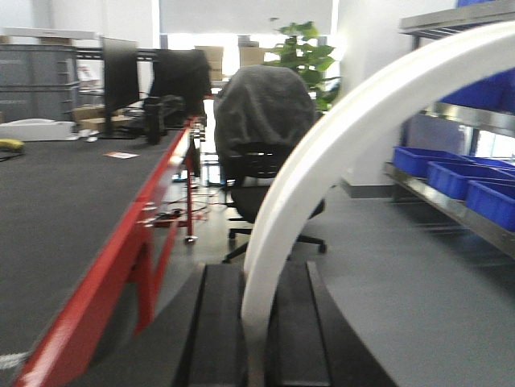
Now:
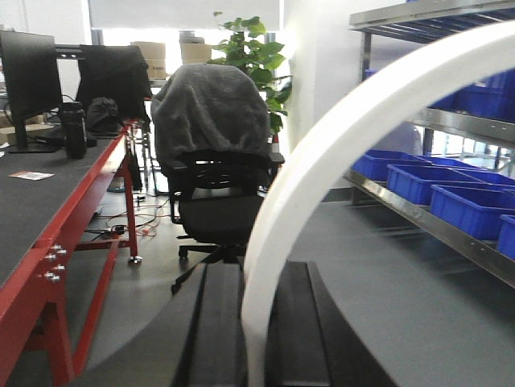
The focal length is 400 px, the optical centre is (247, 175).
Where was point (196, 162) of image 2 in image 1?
[248, 153]
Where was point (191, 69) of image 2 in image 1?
[249, 70]
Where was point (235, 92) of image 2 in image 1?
[287, 91]
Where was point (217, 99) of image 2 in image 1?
[271, 96]
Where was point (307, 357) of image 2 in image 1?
on the gripper
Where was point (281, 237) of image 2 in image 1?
moved
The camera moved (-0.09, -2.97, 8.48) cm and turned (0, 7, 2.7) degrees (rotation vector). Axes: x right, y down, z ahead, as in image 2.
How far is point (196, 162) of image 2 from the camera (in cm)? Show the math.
In image 1: (248, 153)
Lens distortion: small
Without the rotation = (248, 153) rotated by (0, -7, -2.7) degrees = (198, 154)
Shift in y = 154 - 162 = -8 px, too small to triangulate
Depth ≈ 220.5 cm
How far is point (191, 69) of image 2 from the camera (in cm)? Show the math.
In image 1: (249, 70)
Lens distortion: small
Without the rotation = (249, 70) rotated by (0, -7, -2.7) degrees = (195, 70)
Shift in x = 195 - 191 = 4 px, too small to triangulate
Depth ≈ 213.2 cm
